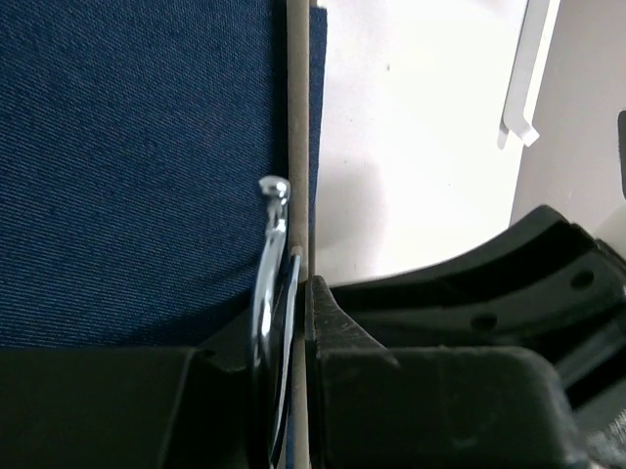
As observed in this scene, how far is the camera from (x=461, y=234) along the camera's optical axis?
13.80 inches

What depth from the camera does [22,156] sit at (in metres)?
0.088

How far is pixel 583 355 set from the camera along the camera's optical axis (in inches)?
4.80

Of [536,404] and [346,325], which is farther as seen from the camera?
[346,325]

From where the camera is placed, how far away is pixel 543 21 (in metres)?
0.353

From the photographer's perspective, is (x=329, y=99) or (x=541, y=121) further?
(x=541, y=121)

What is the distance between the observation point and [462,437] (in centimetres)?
2.9

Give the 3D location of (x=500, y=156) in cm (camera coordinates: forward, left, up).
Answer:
(38.8, -18.8, 8.5)

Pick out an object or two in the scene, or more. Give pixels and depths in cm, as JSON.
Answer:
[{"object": "trousers", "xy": [137, 166], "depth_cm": 10.6}]

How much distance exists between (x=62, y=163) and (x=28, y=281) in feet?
0.099

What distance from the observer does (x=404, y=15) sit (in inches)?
8.86

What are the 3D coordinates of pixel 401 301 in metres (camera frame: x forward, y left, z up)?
(0.169, -0.038, -0.027)

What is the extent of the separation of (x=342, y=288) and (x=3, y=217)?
12.7 cm

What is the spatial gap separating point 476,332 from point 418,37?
19.3 cm

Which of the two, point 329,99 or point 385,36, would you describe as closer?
point 329,99

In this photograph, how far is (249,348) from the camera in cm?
7.7

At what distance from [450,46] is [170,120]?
0.237m

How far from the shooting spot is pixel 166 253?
115 mm
